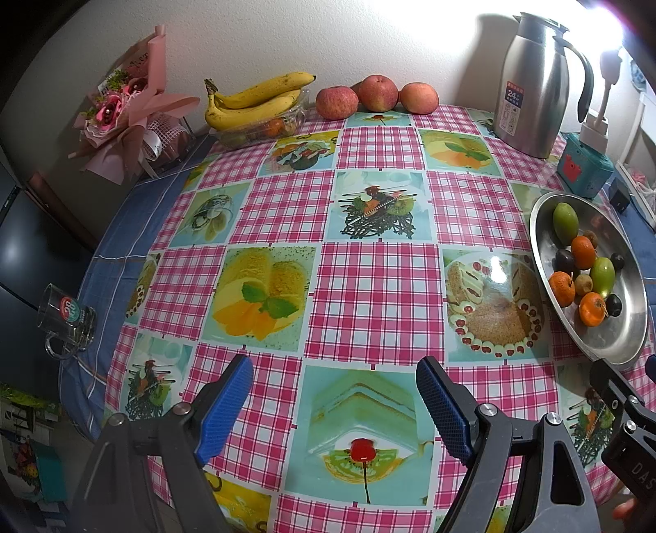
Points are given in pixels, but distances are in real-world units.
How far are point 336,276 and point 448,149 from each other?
26.5cm

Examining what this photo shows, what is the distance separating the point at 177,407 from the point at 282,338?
160 mm

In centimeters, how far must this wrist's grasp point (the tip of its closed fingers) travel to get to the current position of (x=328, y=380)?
8.4

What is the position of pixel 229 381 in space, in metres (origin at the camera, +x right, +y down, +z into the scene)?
(-0.040, 0.037, 0.089)

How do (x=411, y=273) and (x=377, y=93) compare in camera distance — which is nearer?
(x=411, y=273)

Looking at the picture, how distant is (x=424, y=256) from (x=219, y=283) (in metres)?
0.226

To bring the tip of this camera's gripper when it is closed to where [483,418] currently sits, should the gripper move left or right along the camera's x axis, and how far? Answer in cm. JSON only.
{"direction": "right", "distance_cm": 5.0}

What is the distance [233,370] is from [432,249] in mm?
217

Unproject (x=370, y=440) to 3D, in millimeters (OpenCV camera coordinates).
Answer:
(30, 120, 172)

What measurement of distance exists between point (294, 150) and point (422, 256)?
26.7 centimetres

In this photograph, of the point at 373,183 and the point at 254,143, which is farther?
the point at 254,143

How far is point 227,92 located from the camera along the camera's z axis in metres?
0.402

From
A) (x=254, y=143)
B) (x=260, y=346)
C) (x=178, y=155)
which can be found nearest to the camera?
(x=260, y=346)

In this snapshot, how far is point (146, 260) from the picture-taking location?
320 millimetres

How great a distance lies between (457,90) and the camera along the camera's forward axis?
34.7 centimetres

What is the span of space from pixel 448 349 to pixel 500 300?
0.248 feet

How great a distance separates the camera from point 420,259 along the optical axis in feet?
0.786

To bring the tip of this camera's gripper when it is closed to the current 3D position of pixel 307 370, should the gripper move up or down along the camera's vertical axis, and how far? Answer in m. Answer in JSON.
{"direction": "down", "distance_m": 0.036}

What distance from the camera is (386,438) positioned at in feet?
0.562

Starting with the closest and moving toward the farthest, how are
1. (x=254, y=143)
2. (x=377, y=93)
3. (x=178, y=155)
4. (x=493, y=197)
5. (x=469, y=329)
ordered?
1. (x=469, y=329)
2. (x=493, y=197)
3. (x=377, y=93)
4. (x=254, y=143)
5. (x=178, y=155)

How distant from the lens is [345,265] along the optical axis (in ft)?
0.827

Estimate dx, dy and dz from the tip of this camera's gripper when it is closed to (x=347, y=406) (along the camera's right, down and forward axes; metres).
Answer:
(0.013, 0.061, 0.060)

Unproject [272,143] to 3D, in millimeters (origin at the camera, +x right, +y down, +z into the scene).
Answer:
(-108, -261, 390)

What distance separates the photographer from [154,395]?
0.712 ft

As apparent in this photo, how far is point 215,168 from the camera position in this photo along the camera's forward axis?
1.258 ft

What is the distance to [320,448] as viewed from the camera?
0.175m
